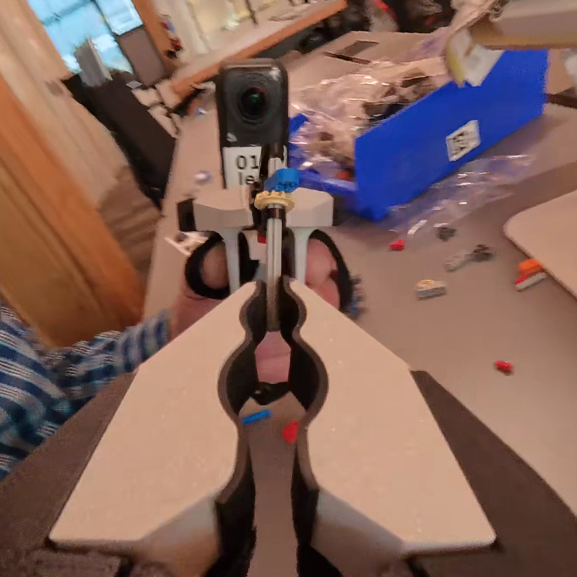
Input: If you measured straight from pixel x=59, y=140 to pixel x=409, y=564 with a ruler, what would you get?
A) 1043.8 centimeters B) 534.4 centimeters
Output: B) 534.4 centimeters
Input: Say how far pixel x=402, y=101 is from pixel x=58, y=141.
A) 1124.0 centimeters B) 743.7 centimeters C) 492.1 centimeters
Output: C) 492.1 centimeters
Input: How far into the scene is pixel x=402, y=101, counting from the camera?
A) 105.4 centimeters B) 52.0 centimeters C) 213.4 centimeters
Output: B) 52.0 centimeters
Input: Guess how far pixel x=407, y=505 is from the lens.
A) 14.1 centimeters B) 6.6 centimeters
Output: B) 6.6 centimeters
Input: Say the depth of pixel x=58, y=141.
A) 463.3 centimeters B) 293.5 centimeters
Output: A) 463.3 centimeters
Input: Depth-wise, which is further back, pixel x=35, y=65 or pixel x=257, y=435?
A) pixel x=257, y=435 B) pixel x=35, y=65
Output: B) pixel x=35, y=65
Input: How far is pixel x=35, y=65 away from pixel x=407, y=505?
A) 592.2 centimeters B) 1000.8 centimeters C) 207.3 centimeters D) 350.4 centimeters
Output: A) 592.2 centimeters
